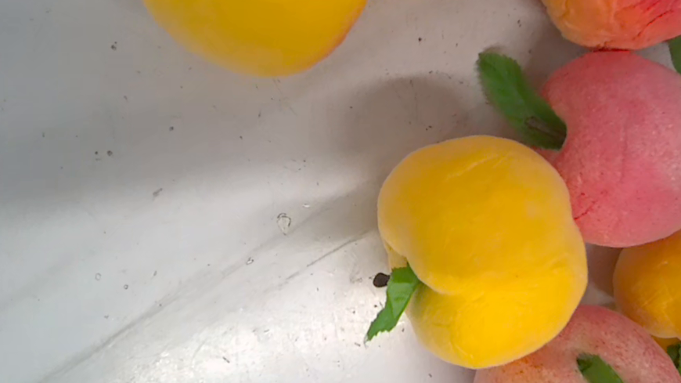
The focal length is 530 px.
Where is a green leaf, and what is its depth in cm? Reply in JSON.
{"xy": [513, 98], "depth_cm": 22.4}
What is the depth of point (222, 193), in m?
0.21
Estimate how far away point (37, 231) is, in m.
0.19
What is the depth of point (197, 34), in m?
0.15
